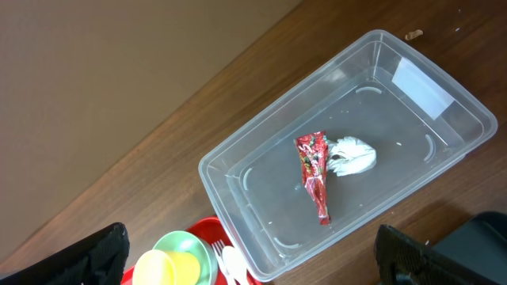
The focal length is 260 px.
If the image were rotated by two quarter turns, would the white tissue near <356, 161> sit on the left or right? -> left
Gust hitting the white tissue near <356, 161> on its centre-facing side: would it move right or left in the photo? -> right
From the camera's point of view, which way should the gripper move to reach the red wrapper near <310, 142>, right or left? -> right
